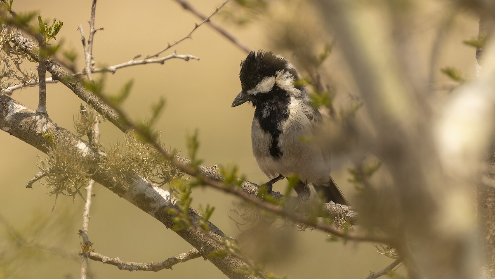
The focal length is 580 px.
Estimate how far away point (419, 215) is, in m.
0.169
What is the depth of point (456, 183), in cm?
16.8
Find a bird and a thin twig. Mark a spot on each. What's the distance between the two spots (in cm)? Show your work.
Bird: at (285, 125), depth ≈ 35.6 cm
Thin twig: at (140, 63), depth ≈ 29.9 cm
Difference across the image ≈ 8.4 cm
Depth difference = 35.6 - 29.9 = 5.7 cm
Total distance = √(difference across the image² + depth difference²) = √(8.4² + 5.7²) = 10.2 cm
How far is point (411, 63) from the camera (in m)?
0.174
